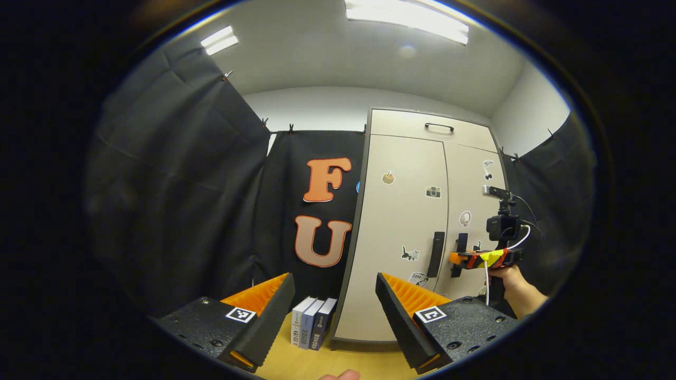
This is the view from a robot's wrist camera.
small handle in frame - Y
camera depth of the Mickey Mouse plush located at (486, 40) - No Mickey Mouse plush in this image
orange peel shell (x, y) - No orange peel shell in view
